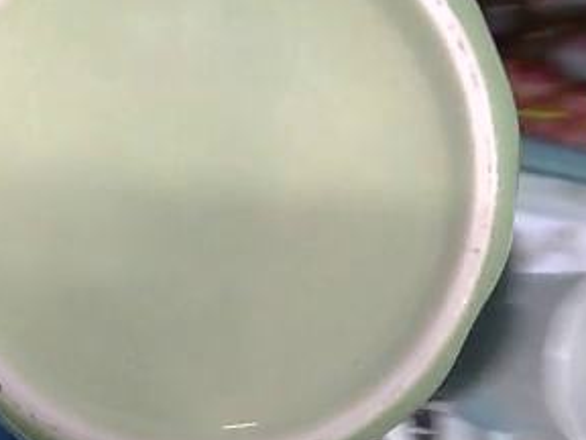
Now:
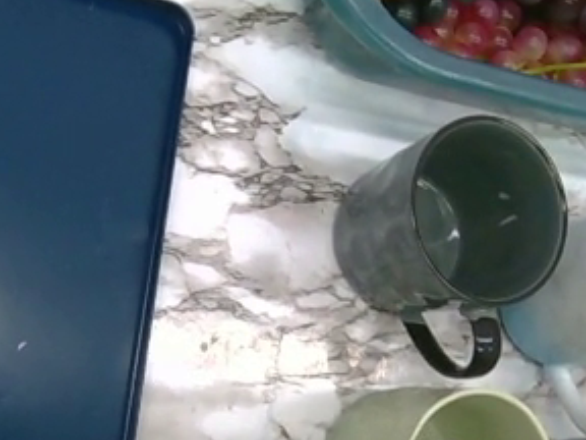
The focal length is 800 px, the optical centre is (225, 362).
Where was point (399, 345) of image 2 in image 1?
hidden
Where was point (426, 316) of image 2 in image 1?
hidden
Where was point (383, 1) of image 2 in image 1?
hidden
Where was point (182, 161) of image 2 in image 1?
hidden
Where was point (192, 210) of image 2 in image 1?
hidden
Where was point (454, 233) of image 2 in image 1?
hidden
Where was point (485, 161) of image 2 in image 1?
hidden
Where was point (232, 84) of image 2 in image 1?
hidden
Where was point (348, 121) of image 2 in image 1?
hidden
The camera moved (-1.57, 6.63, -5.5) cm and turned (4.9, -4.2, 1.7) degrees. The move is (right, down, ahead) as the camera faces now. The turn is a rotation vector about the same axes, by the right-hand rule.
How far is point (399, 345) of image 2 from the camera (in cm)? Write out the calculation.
Same point in image 1: hidden, so can't triangulate
Depth ≈ 45.8 cm
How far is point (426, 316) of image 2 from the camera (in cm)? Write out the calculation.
Same point in image 1: hidden, so can't triangulate
Depth ≈ 46.2 cm
